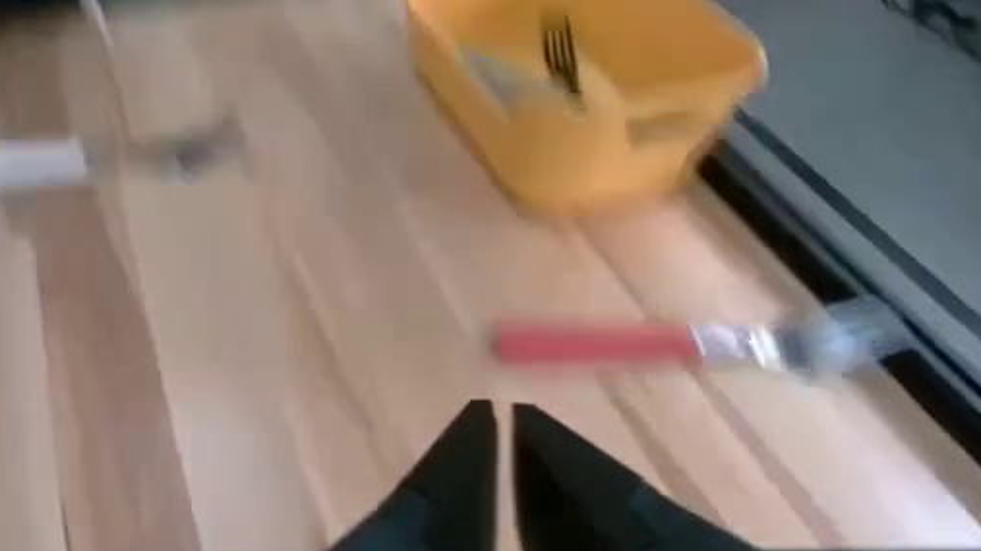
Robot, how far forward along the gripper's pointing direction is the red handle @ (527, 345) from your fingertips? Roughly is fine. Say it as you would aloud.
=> seventeen centimetres
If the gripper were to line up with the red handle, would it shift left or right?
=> right
